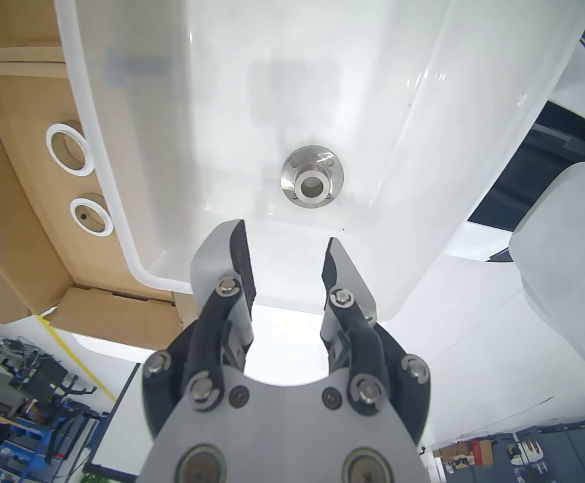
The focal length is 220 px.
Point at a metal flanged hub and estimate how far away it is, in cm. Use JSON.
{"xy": [311, 176], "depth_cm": 17.8}
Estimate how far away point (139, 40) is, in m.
0.11
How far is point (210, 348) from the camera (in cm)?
7.0
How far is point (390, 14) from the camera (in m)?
0.13
